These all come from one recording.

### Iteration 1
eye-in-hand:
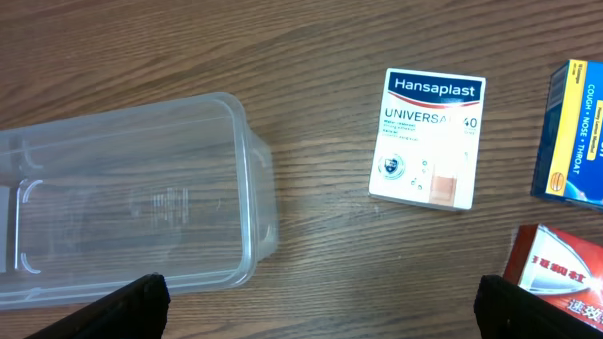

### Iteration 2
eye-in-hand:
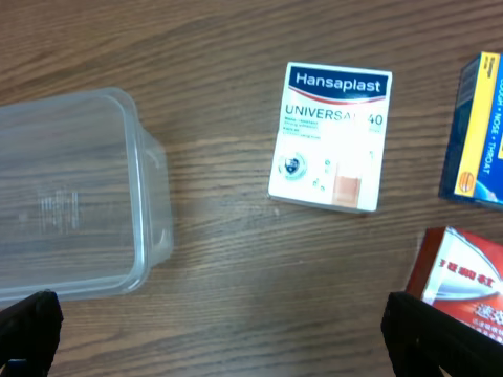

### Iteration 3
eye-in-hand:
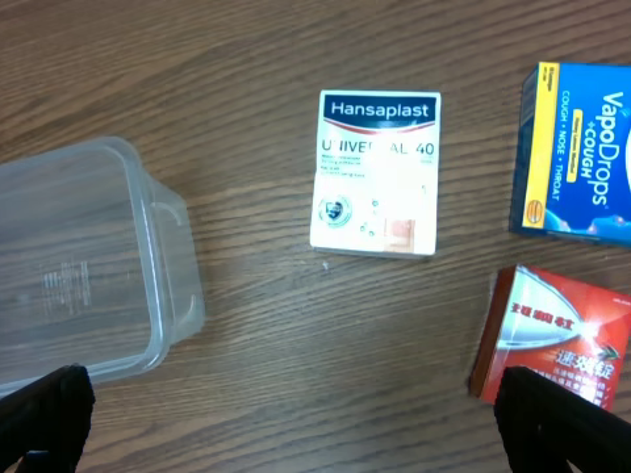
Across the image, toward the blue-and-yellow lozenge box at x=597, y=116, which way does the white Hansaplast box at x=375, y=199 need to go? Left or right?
right
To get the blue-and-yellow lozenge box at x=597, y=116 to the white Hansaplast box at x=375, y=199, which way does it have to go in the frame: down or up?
down
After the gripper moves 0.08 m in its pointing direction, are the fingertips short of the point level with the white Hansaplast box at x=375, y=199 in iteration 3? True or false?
true
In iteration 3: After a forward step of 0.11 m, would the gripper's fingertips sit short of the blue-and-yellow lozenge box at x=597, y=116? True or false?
true
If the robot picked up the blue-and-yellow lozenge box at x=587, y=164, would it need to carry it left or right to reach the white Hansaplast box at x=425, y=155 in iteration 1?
left
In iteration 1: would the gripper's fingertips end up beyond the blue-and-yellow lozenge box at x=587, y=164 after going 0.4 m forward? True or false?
true
